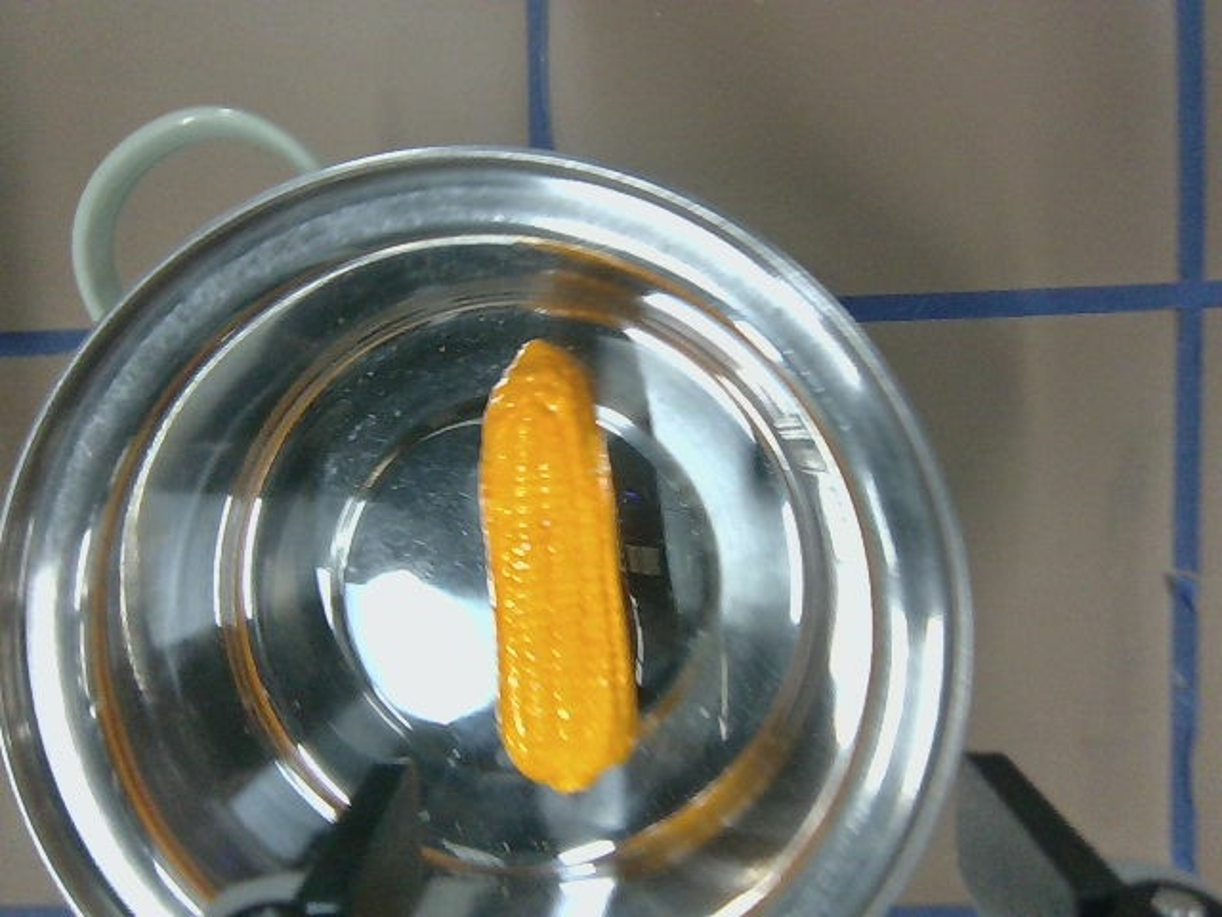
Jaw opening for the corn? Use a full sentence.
The width of the corn is 37 mm.

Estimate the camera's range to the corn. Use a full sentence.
As far as I can tell, the corn is 252 mm from the camera.

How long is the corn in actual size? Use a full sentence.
A ruler laid along the corn would read about 134 mm.

